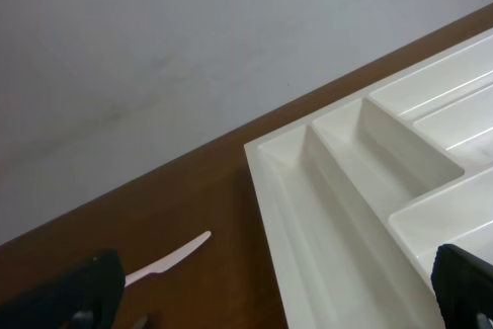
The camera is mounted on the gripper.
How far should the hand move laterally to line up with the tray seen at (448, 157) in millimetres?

147 mm right or so.

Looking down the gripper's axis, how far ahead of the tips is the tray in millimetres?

Close to 181 mm.

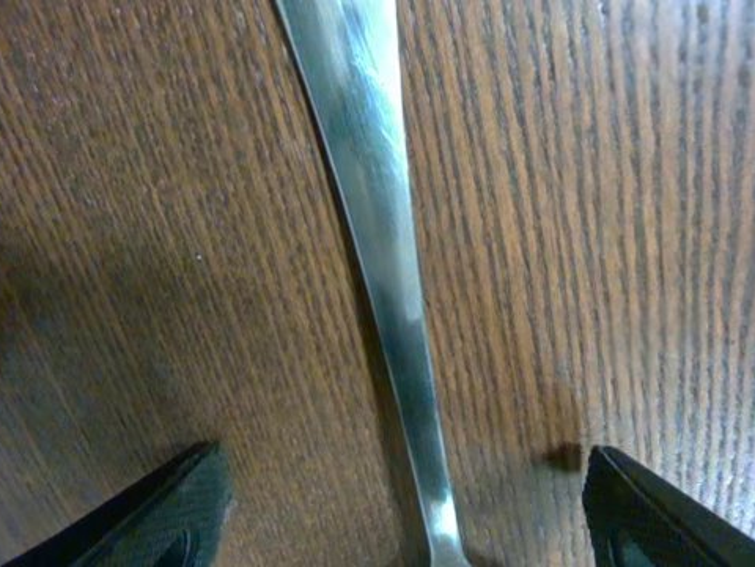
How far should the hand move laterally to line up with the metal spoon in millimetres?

8 mm left or so.

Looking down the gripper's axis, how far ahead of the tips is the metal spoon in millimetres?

Close to 11 mm.

